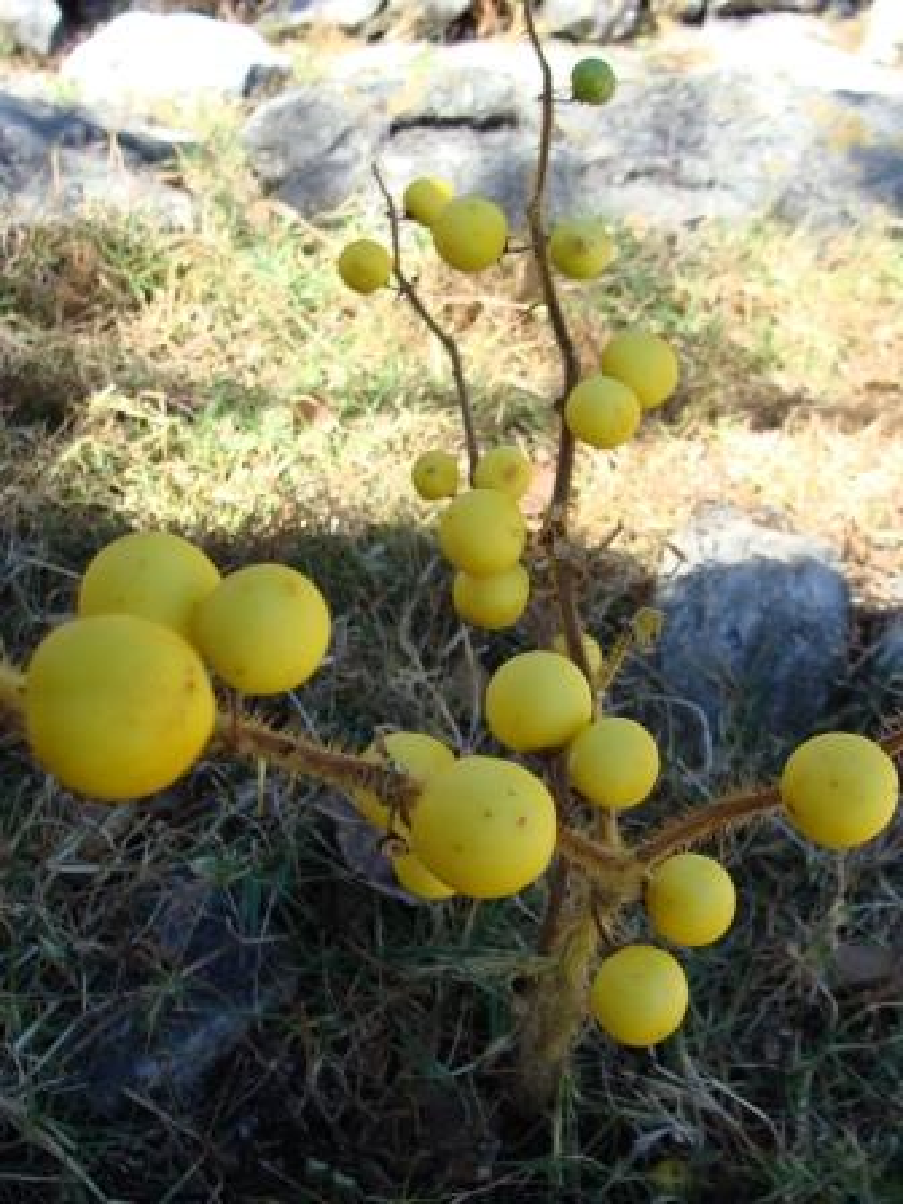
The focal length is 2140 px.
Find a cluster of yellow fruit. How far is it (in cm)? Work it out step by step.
Location: (162, 659)
Endpoints: (30, 745), (299, 573)
Apparent size = √((299 − 30)² + (745 − 573)²) = 319 px
Physical size ≈ 5.4 cm
Depth = focal length × physical size ÷ apparent size = 2140 × 5.4 ÷ 319 = 36.2 cm
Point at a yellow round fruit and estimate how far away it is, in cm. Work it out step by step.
Location: (116, 705)
Endpoints: (25, 675), (208, 740)
Apparent size = √((208 − 25)² + (740 − 675)²) = 194 px
Physical size ≈ 3.2 cm
Depth = focal length × physical size ÷ apparent size = 2140 × 3.2 ÷ 194 = 35.3 cm
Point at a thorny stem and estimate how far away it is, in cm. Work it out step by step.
Location: (434, 326)
Endpoints: (374, 165), (471, 479)
Apparent size = √((471 − 374)² + (479 − 165)²) = 329 px
Physical size ≈ 9.3 cm
Depth = focal length × physical size ÷ apparent size = 2140 × 9.3 ÷ 329 = 60.5 cm
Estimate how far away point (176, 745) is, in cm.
35.8
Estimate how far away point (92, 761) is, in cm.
35.4
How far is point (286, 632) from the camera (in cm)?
38.1
